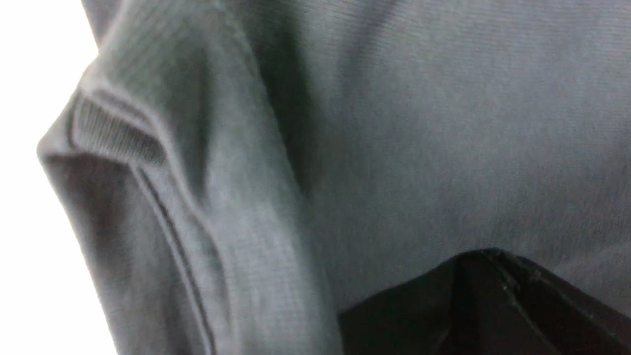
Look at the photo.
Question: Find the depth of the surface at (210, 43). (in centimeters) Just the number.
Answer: 9.0

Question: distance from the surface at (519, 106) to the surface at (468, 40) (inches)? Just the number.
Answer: 0.8

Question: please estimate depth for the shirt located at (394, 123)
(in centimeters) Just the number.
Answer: 10.5

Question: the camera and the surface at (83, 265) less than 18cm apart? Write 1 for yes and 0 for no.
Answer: 1

